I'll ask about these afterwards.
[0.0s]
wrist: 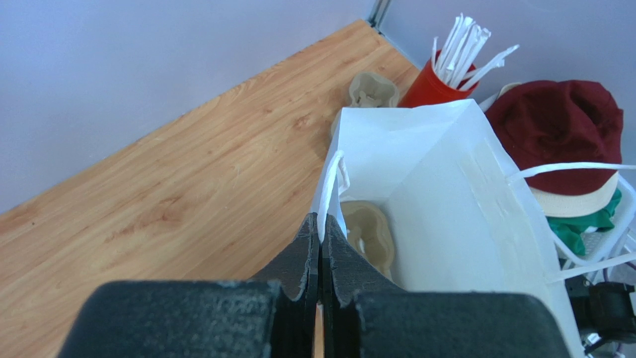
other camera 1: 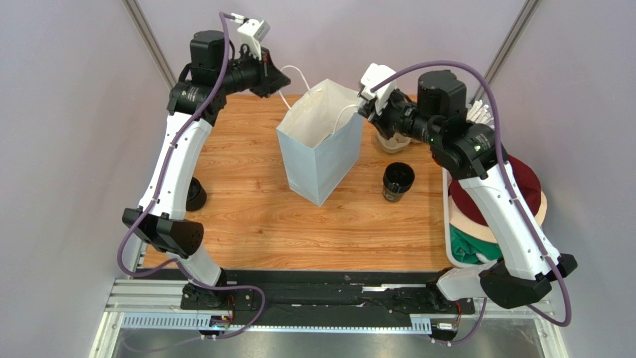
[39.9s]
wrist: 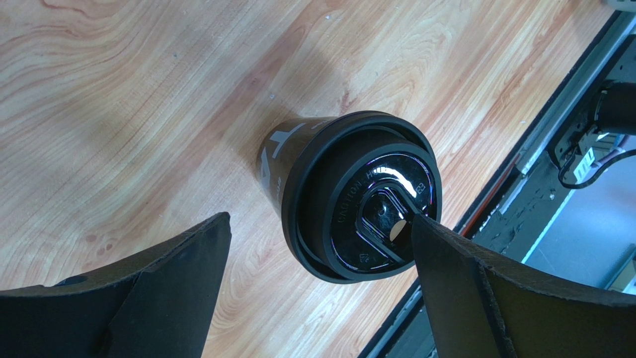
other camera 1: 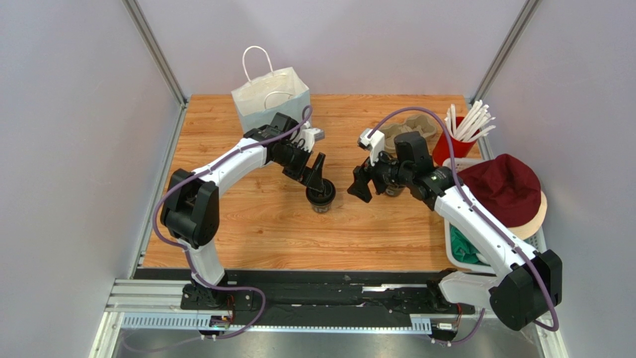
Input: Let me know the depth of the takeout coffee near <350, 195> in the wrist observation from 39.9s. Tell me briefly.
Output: Somewhere near 13.9 centimeters.
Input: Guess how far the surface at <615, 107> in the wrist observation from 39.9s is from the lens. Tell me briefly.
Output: Somewhere near 38.9 centimeters.
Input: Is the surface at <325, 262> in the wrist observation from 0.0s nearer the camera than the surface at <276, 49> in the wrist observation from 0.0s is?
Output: yep
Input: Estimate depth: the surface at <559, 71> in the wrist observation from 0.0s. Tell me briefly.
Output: Somewhere near 66.9 centimeters.
